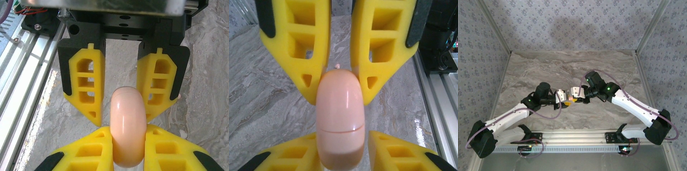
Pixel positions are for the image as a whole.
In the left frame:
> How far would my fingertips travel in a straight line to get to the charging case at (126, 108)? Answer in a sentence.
The straight-line distance between the gripper tips and the charging case at (126, 108) is 2.2 centimetres.
